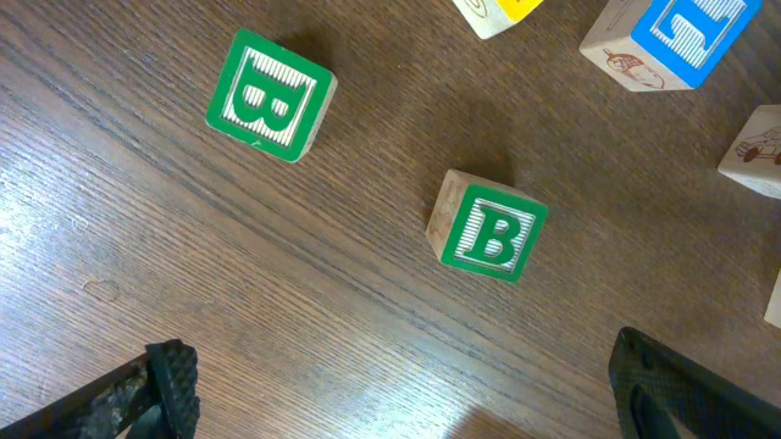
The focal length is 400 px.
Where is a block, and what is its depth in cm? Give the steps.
Position in the image: (275, 87)
Edges: (221, 75), (321, 121)
Apparent size = √((321 − 221)² + (121 − 75)²) = 110 px
True size ≈ 3.1 cm
Depth = focal length × true size / apparent size = 400 × 3.1 / 110 = 11.3 cm
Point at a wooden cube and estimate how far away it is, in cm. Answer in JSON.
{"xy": [489, 20], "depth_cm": 12.8}
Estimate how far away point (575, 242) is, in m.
0.171
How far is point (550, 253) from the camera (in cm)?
17.2
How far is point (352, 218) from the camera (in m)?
0.161
